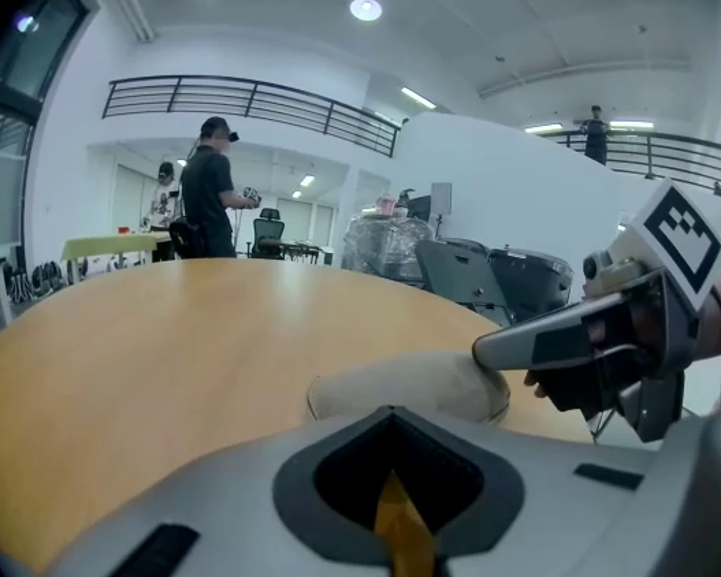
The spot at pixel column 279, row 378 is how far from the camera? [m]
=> Roughly 0.18 m.
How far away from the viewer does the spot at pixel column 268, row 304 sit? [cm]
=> Roughly 37 cm.
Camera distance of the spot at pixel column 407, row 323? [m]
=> Roughly 0.38 m.
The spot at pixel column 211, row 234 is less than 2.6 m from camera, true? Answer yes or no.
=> Yes.
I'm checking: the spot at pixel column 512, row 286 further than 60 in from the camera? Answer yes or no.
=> No.
